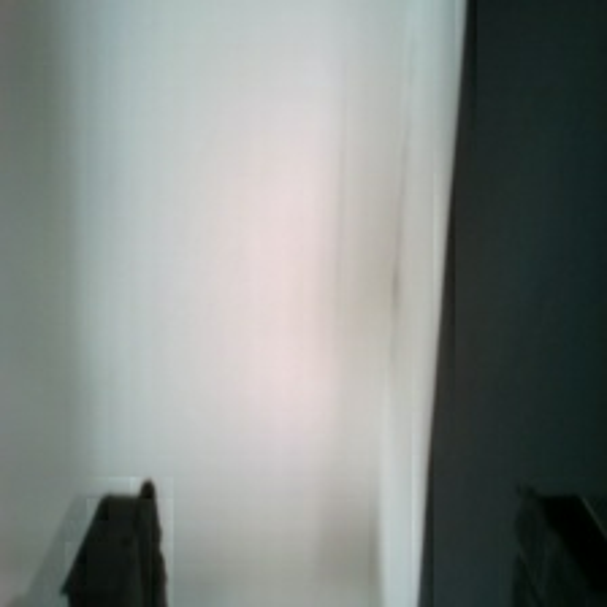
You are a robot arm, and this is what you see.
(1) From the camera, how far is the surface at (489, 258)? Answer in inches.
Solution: 8.5 in.
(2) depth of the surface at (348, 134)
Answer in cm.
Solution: 20.3 cm.
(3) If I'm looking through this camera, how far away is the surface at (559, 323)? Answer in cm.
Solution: 22.2 cm.
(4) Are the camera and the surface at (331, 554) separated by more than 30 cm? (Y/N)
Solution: N.
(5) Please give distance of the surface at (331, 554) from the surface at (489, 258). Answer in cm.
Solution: 12.4 cm.
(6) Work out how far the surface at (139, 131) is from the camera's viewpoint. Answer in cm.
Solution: 19.9 cm.
